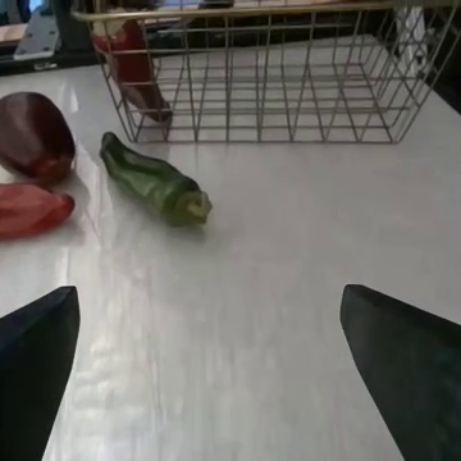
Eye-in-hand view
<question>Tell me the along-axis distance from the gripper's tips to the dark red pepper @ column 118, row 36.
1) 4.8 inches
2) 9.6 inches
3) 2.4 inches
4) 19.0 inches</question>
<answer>2</answer>
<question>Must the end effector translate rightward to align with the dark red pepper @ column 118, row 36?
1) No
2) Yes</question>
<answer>1</answer>
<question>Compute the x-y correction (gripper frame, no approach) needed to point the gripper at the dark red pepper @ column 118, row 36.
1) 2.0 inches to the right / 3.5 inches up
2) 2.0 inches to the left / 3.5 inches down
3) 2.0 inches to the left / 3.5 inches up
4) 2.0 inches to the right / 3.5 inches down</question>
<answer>3</answer>
